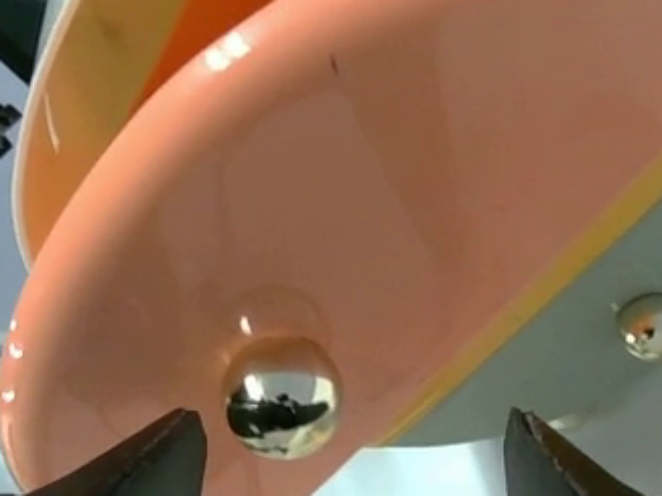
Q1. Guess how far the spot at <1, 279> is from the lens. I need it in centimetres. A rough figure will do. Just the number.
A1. 90

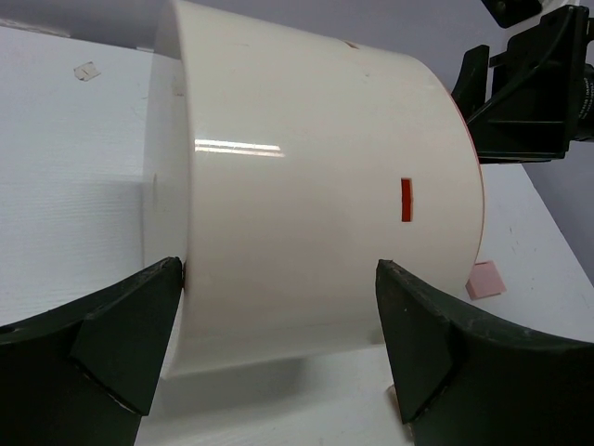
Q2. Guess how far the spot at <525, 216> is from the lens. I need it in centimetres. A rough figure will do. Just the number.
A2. 69

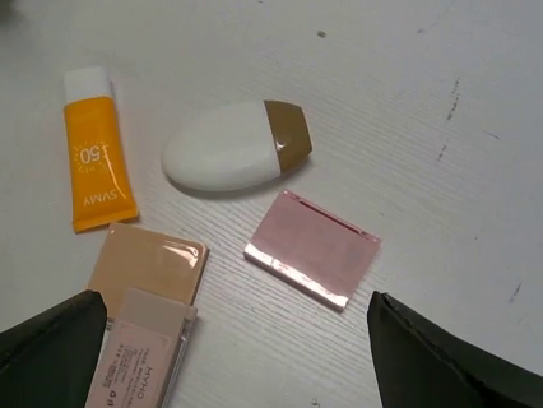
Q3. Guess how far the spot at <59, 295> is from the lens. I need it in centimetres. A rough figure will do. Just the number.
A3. 32

